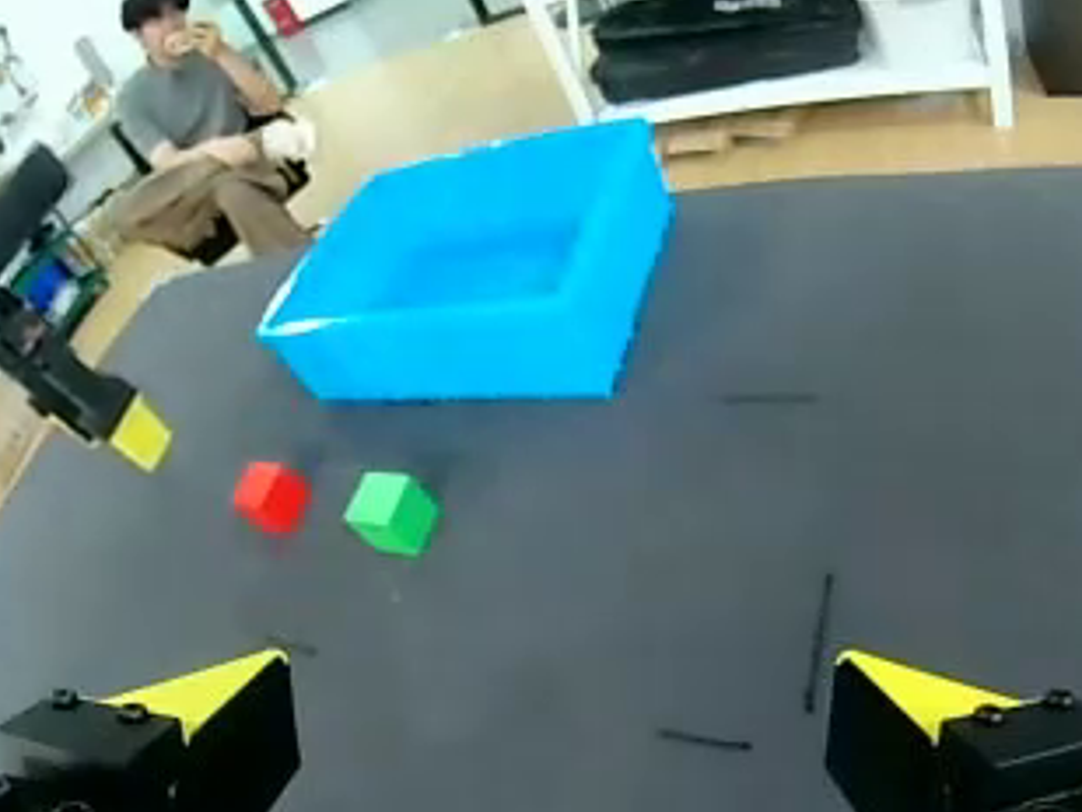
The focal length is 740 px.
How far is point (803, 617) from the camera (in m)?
0.271
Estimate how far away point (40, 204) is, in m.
0.263
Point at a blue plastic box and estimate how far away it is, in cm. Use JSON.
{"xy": [481, 274], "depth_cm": 50.5}
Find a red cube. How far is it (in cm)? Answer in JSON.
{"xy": [271, 495], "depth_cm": 40.5}
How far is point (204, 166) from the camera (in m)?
1.624
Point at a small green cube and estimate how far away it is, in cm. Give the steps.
Location: (390, 505)
Edges: (354, 493), (433, 532)
Size in pixels = sqrt((433 - 354)^2 + (532 - 493)^2) = 88 px
Actual size: about 4.5 cm
Distance = focal length * actual size / size in pixels = 740 * 4.5 / 88 = 37.8 cm
